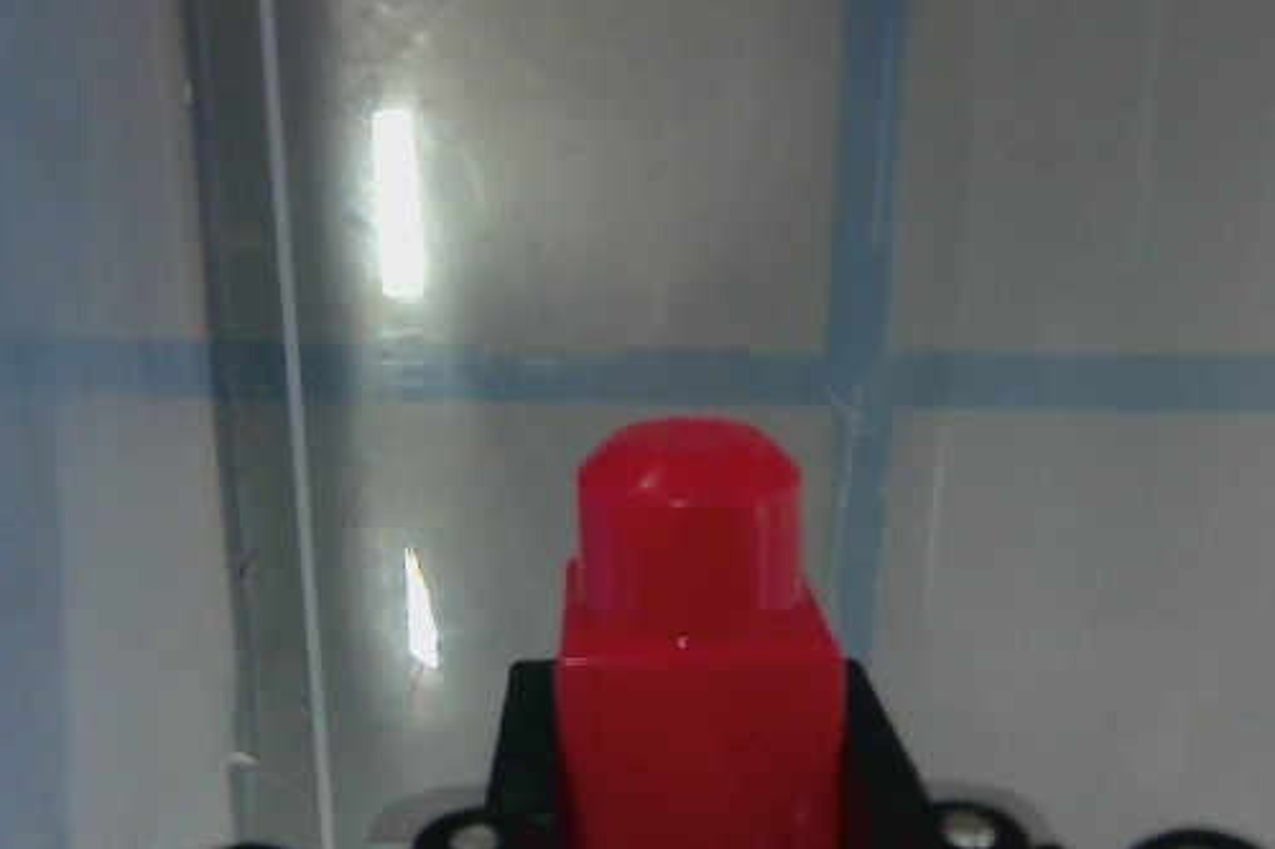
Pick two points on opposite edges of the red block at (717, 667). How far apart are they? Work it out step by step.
Real span ≈ 3.1 cm
Opposite edges: (559, 667), (842, 667)
Span in pixels = 842 - 559 = 283 px
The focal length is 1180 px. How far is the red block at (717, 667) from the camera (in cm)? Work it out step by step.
Depth = focal length * real span / span in pixels = 1180 * 3.1 / 283 = 12.9 cm
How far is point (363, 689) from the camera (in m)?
0.207
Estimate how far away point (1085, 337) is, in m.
0.192
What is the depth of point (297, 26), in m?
0.180
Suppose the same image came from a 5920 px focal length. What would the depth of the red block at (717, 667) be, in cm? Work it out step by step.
Depth = focal length * real span / span in pixels = 5920 * 3.1 / 283 = 64.8 cm
